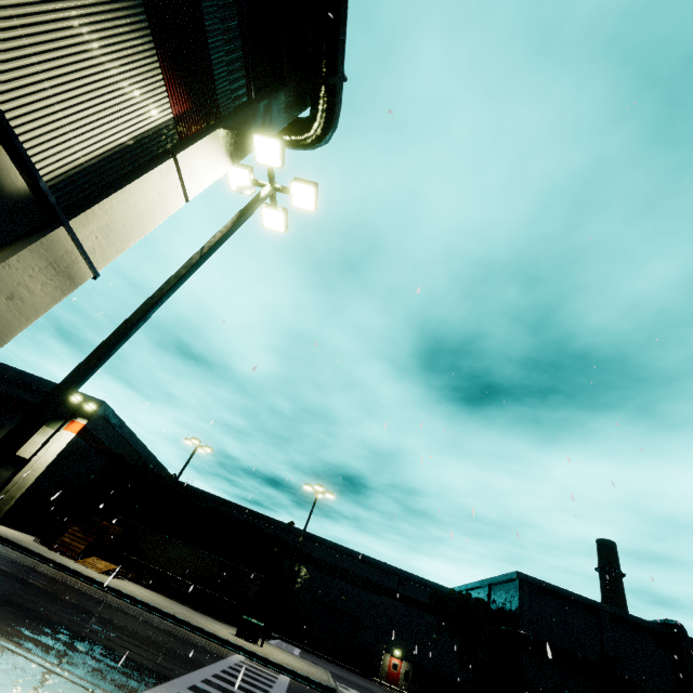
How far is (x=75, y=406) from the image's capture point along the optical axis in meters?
31.8

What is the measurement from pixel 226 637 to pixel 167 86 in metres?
24.5

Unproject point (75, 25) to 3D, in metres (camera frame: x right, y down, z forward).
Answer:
(-3.52, -4.17, 4.50)

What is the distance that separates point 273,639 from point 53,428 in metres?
28.9

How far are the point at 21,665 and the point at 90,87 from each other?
884 centimetres

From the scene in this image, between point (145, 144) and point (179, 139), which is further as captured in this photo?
point (179, 139)

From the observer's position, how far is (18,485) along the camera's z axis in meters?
27.1

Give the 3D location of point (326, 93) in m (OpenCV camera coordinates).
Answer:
(-0.59, -7.43, 10.19)

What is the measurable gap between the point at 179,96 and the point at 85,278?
382 centimetres

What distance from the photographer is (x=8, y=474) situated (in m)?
28.0

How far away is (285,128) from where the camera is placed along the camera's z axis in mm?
11320

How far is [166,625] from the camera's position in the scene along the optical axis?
16578 millimetres

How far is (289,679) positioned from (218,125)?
22.6m

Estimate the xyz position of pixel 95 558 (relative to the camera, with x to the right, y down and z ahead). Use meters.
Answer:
(-17.54, 14.82, 24.25)

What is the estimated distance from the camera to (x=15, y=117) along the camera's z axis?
419 centimetres

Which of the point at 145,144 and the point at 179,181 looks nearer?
the point at 145,144

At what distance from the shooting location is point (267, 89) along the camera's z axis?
9.08 meters

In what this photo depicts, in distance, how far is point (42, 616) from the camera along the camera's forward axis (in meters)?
9.59

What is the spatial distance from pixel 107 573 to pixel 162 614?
30.6 feet

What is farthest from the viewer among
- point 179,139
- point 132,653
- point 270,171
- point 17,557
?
point 17,557

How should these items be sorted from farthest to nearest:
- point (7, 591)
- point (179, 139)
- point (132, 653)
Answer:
point (7, 591), point (132, 653), point (179, 139)

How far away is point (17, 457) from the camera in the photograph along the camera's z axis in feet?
95.2

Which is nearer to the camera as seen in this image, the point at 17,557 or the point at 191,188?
the point at 191,188
